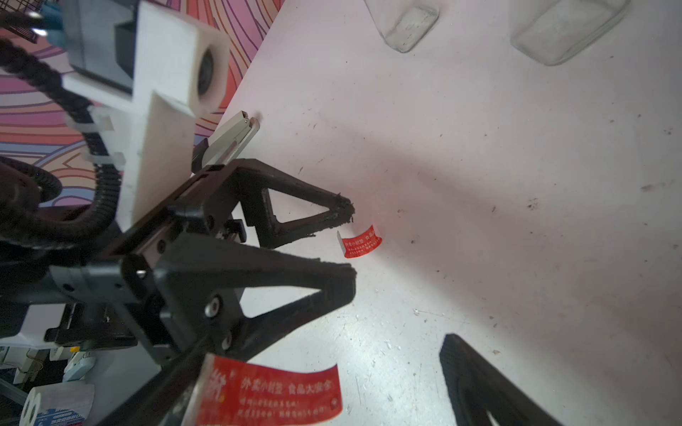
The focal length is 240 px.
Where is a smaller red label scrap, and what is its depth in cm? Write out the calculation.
Pixel: (358, 246)
Opposite edges: (341, 245), (381, 237)
Span in pixels = √((381 - 341)² + (245 - 237)²) = 41 px
Physical span ≈ 4.0 cm
Depth = focal length · physical span / span in pixels = 240 · 4.0 / 41 = 23.4 cm
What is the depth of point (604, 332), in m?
0.140
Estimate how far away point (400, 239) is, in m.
0.227
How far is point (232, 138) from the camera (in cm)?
42.7
